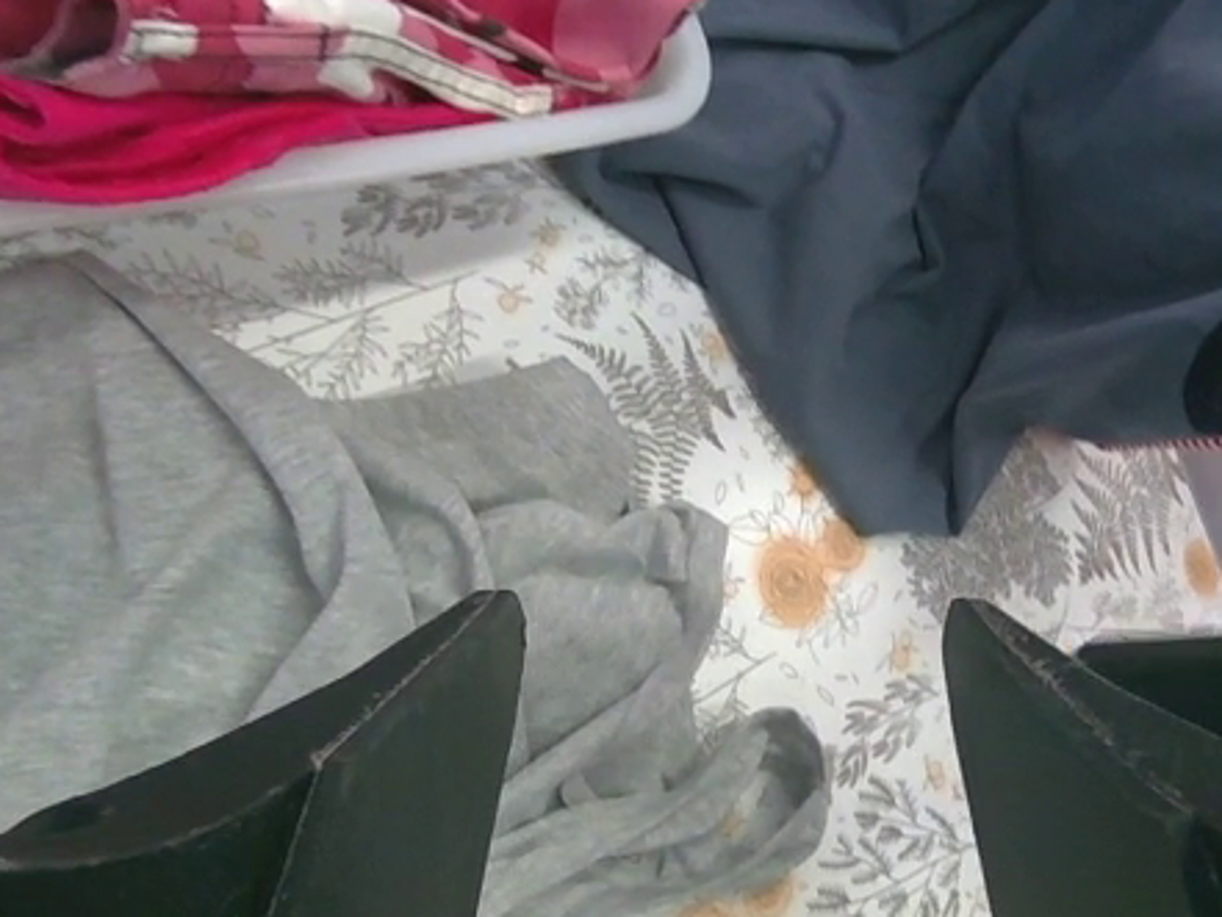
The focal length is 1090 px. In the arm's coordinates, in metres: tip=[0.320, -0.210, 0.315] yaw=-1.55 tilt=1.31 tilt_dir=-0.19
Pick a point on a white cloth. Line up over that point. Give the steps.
White cloth: pixel (791, 572)
Going straight down, the gripper lands at: (224, 779)
Error right in the image ≈ 0.242 m
Error up in the image ≈ 0.113 m
Image right, in the arm's axes = (cos(yaw), sin(yaw)) = (cos(-1.55), sin(-1.55)) = (0.021, -1.000)
Image up, in the arm's axes = (-sin(yaw), cos(yaw)) = (1.000, 0.021)
Move = error right × image right + error up × image up = 0.242 × (0.021, -1.000) + 0.113 × (1.000, 0.021) = (0.118, -0.240) m
New position = tip + move = (0.320, -0.210) + (0.118, -0.240) = (0.438, -0.450) m
Length of the move = √(0.118² + (-0.240)²) = 0.267 m
Lined up already (within 0.02 m)? 0.267 ≥ 0.02, so no
